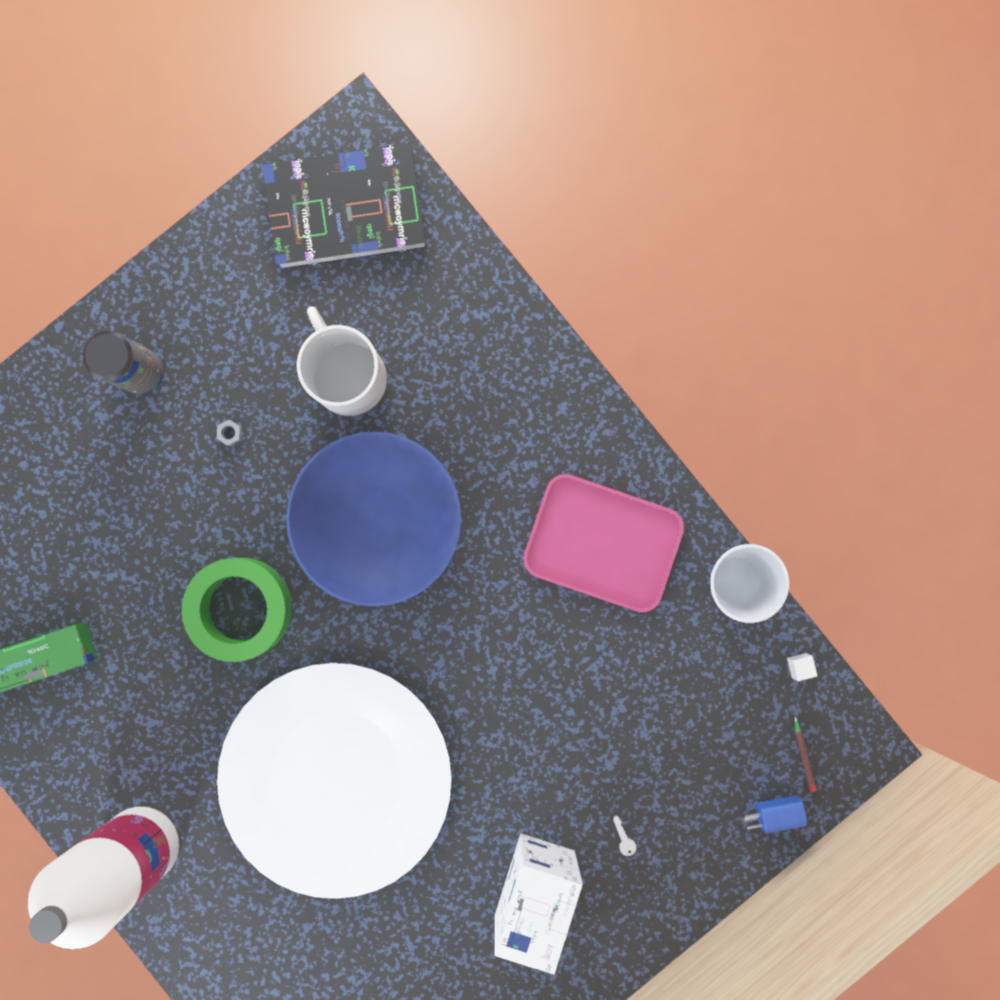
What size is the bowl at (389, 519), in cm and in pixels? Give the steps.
Physical size ≈ 19.4 cm
Edges: (286, 519), (460, 519)
Size in the image = 460 - 286 = 174 px
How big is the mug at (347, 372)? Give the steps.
Physical size ≈ 10.4 cm
Edges: (301, 348), (383, 392)
Size in the image = √((383 - 301)² + (392 - 348)²) = 93 px
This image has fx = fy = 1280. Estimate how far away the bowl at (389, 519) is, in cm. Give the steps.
Depth = focal length × physical size / size in the image = 1280 × 19.4 / 174 = 142.7 cm
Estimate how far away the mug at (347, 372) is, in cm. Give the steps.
Depth = focal length × physical size / size in the image = 1280 × 10.4 / 93 = 143.1 cm
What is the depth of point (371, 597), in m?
1.437
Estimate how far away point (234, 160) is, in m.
2.127
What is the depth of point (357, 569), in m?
1.470
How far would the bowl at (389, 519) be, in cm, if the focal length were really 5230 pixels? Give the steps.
Depth = focal length × physical size / size in the image = 5230 × 19.4 / 174 = 583.1 cm
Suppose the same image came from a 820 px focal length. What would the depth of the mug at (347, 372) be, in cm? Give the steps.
Depth = focal length × physical size / size in the image = 820 × 10.4 / 93 = 91.7 cm
